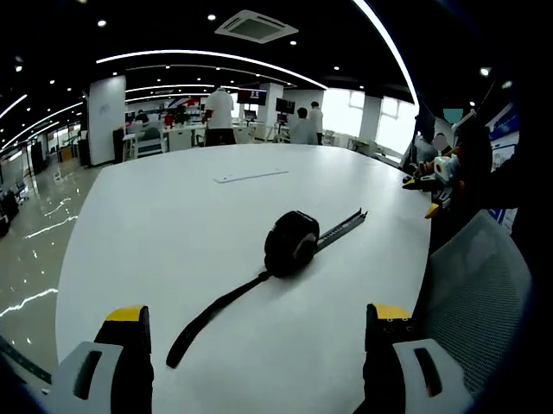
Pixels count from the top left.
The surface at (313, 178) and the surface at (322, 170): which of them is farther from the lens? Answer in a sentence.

For the surface at (313, 178) versus the surface at (322, 170), the deeper object is the surface at (322, 170).

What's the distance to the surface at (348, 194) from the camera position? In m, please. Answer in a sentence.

The surface at (348, 194) appears at a camera distance of 0.581 meters.

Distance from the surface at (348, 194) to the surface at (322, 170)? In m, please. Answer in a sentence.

The actual distance between the surface at (322, 170) and the surface at (348, 194) is close to 0.270 meters.

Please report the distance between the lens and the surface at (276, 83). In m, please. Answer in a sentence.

The surface at (276, 83) lies at roughly 5.439 meters from the camera.

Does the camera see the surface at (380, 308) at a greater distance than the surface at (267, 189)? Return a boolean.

False

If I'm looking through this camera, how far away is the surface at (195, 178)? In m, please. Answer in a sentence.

The distance from the camera to the surface at (195, 178) is 0.561 meters.

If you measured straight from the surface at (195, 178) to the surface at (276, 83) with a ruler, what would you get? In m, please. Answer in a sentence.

Measured in 3D, the distance from the surface at (195, 178) to the surface at (276, 83) is 6.921 meters.

